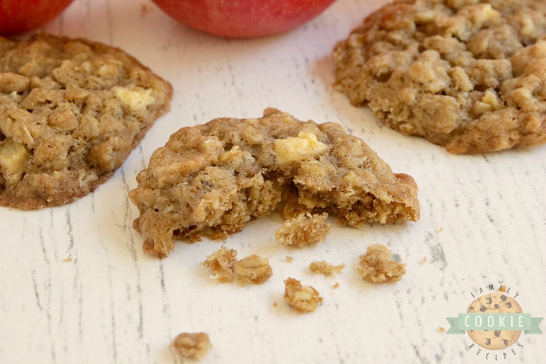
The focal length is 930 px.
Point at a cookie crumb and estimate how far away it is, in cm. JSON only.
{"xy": [237, 267], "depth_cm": 22.9}
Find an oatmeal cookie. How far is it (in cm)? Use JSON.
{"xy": [262, 178], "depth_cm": 23.6}
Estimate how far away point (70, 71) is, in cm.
26.8
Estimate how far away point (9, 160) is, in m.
0.244
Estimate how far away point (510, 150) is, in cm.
26.5
